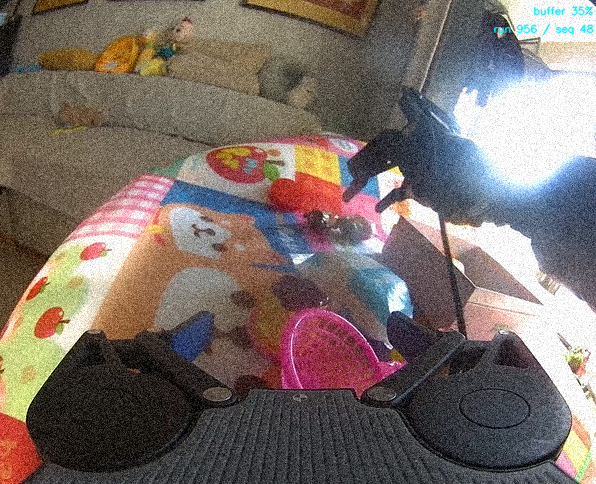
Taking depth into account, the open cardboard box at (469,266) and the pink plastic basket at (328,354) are 400mm apart.
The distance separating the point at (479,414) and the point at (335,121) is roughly 1508mm.
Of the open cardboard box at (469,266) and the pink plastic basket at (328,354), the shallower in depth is the pink plastic basket.
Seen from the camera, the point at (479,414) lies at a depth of 45mm.
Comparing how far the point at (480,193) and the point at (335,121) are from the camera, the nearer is the point at (480,193).
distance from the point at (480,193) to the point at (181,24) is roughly 1569mm
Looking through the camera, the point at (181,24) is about 1017mm away.
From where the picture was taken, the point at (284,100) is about 1212mm away.
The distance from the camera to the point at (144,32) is 1017mm.
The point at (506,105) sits 1477mm from the camera.
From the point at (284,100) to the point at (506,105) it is 1719mm.
